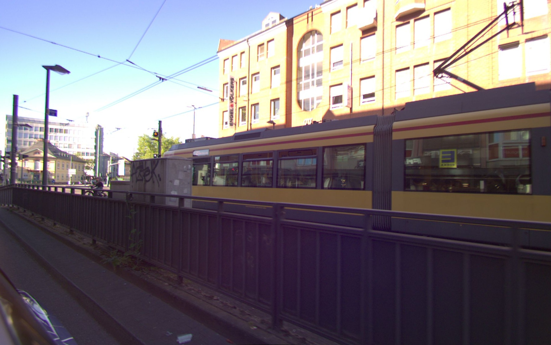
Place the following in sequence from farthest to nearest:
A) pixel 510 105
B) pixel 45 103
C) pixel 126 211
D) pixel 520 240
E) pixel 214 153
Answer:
pixel 126 211 → pixel 214 153 → pixel 45 103 → pixel 510 105 → pixel 520 240

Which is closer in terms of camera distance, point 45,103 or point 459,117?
point 459,117

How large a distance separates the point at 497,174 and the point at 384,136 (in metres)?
2.48

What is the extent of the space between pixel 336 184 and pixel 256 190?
2.97 metres

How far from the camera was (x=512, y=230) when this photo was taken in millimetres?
5543

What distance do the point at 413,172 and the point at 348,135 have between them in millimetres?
2011

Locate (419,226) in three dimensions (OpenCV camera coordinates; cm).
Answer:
(346, 123, 665)

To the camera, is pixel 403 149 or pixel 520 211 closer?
pixel 520 211

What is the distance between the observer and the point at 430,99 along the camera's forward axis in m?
6.97

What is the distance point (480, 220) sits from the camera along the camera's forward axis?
5895mm

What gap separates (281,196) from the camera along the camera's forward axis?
950 centimetres

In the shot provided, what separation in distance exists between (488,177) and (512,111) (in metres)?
1.34

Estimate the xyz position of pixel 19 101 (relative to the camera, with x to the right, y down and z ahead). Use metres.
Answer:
(-15.99, -4.28, 18.14)

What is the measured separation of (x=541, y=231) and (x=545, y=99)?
248 cm

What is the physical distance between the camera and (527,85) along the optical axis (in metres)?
5.86

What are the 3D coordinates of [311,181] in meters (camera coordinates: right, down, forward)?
(1.19, 0.29, 8.44)

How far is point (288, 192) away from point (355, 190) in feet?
7.57

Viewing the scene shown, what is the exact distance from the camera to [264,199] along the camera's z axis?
392 inches

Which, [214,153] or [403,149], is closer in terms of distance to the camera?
[403,149]

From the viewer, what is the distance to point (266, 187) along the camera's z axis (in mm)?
9892

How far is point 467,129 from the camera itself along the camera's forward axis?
243 inches

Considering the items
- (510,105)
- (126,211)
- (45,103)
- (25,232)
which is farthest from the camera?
(126,211)

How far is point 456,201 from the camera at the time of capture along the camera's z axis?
20.4 feet
